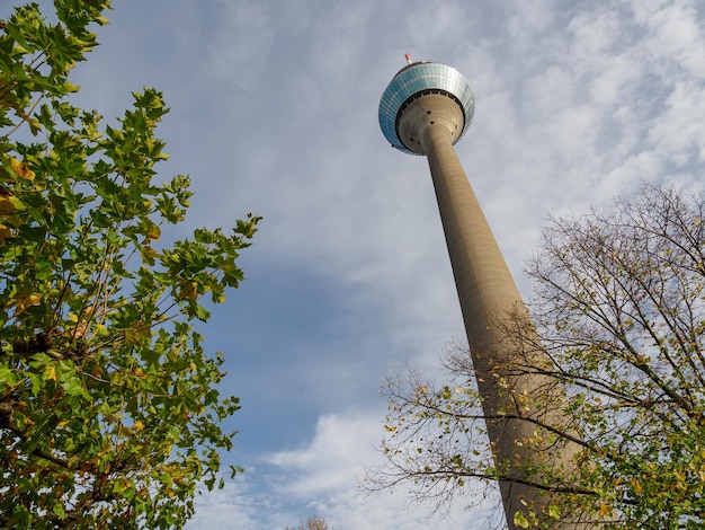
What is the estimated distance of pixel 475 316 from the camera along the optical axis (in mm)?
18047

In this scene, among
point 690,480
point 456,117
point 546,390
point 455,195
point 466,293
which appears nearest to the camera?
point 690,480

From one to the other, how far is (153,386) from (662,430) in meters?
7.97

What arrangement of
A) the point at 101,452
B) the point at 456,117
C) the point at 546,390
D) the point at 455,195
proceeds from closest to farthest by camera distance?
the point at 101,452 < the point at 546,390 < the point at 455,195 < the point at 456,117

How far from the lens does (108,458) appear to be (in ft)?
13.1

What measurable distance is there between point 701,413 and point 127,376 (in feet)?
26.4

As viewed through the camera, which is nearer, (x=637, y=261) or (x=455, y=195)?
(x=637, y=261)

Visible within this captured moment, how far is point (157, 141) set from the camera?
11.4 ft

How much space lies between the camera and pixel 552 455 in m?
8.77

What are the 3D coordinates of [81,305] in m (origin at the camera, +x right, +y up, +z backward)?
(-2.20, -0.33, -3.44)

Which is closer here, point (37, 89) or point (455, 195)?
point (37, 89)

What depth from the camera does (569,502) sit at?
7.25m

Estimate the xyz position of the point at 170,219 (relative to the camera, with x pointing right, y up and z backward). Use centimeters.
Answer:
(-166, 42, -387)

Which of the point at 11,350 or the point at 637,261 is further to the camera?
the point at 637,261

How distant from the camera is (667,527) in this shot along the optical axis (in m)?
5.89

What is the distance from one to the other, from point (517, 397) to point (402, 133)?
1195 inches

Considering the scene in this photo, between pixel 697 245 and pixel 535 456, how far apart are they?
6.19m

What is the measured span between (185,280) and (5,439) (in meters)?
3.39

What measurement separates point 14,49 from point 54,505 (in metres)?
4.10

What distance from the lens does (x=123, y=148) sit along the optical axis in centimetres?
304

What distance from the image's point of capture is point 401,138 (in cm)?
3694

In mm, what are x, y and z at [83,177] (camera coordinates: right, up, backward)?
(-1816, 590, -2859)

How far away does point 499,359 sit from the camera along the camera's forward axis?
11430mm
